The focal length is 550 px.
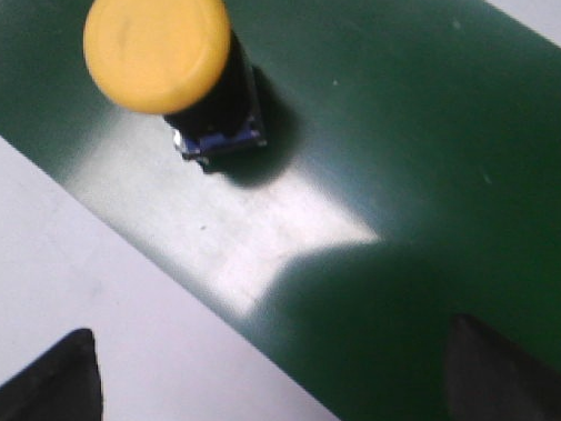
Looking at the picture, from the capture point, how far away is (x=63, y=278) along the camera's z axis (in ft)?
0.918

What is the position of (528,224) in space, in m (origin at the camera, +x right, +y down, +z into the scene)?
(0.084, 0.005, 0.190)

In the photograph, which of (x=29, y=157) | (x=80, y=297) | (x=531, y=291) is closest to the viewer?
(x=531, y=291)

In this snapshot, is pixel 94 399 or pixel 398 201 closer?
pixel 94 399

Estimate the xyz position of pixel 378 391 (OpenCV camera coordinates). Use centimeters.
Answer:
(3.4, 6.3, 19.0)

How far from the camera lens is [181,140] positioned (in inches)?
7.27

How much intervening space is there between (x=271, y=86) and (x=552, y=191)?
10.5 cm

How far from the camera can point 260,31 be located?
207 millimetres

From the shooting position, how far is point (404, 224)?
0.194 m

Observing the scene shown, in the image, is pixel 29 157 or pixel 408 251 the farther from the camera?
pixel 29 157

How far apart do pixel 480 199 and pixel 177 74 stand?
0.117m

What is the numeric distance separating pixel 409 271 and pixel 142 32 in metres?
0.119

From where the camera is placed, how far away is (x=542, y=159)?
0.625 ft

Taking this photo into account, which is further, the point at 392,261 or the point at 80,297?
the point at 80,297

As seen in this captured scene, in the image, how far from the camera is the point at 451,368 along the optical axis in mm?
115

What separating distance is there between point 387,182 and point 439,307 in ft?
0.153

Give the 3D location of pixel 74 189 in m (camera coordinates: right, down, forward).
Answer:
(-0.079, -0.008, 0.210)

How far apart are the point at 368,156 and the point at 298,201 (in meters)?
0.030

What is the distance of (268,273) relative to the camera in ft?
0.652

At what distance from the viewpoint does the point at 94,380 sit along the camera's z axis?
11.1 cm

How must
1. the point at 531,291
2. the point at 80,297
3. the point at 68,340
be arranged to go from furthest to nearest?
the point at 80,297
the point at 531,291
the point at 68,340

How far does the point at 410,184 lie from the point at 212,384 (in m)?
0.142

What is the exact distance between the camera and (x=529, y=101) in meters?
0.193
